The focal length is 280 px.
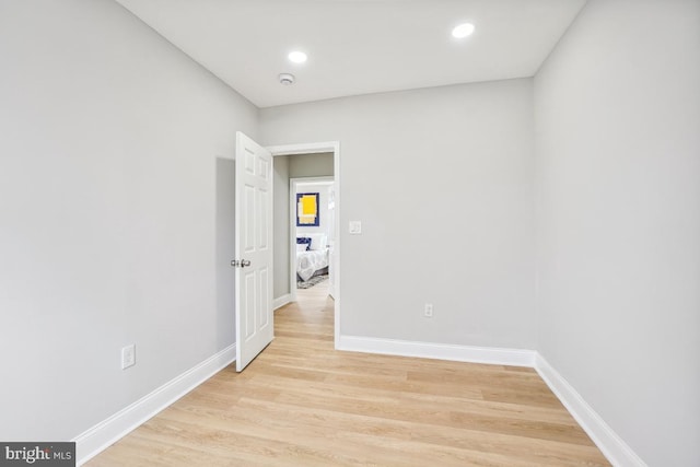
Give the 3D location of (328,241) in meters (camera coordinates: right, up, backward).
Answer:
(-0.60, -0.21, -7.89)

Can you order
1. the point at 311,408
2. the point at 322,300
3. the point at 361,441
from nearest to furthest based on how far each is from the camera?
the point at 361,441, the point at 311,408, the point at 322,300

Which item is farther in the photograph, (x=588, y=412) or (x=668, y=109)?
(x=588, y=412)

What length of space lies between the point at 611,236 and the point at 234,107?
3030 millimetres

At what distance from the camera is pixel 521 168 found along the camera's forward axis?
253 centimetres

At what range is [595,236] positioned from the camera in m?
1.64

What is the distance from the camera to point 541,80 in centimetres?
232

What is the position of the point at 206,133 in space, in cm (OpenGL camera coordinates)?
(-120, 83, -236)

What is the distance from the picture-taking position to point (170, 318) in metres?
2.02

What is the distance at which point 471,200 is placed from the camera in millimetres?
2623

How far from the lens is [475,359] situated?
261cm

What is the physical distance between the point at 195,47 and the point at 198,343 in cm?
227

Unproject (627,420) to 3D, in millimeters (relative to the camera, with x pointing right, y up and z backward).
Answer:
(1363, -920, -1391)

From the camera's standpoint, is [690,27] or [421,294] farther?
[421,294]

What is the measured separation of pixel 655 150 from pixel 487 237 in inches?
56.5

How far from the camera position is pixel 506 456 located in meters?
1.51

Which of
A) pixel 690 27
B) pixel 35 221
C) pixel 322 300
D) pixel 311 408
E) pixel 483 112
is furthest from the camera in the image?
pixel 322 300

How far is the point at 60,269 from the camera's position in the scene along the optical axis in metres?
1.39

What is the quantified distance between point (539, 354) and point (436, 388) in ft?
3.33

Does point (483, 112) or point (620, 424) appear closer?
point (620, 424)

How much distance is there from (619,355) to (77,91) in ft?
10.2

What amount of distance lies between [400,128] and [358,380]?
2309mm

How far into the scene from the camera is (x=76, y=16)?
1.45 meters
